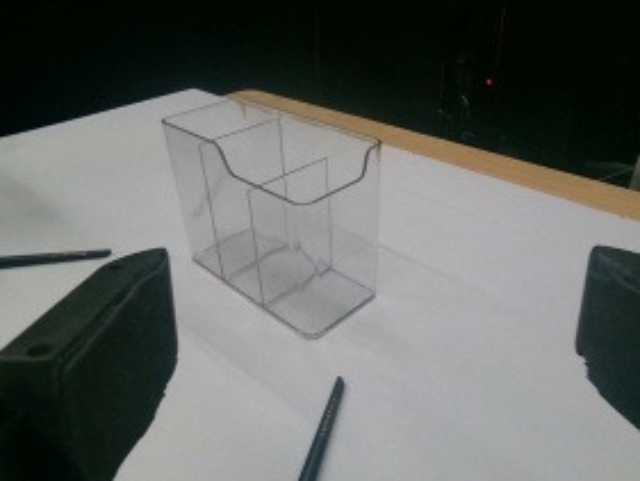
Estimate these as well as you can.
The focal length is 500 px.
### Could you figure out which of the surface at (247, 441) and the surface at (103, 292) is farther away? Answer in a sentence.
In terms of distance to the camera, between the surface at (247, 441) and the surface at (103, 292) the larger belongs to the surface at (247, 441).

### For this image, determine the depth of the surface at (347, 267). Answer in a sentence.
In camera coordinates, the surface at (347, 267) has a depth of 27.7 cm.

### From where the camera stands, is the surface at (69, 101) or the surface at (584, 39) closer? Answer in a sentence.
Of the surface at (69, 101) and the surface at (584, 39), nearest the camera position is the surface at (69, 101).

### Of the surface at (60, 178) and the surface at (613, 106), which one is farther from the camera? Answer in a sentence.
Of the pair the surface at (613, 106) and the surface at (60, 178), the one farther out is the surface at (613, 106).

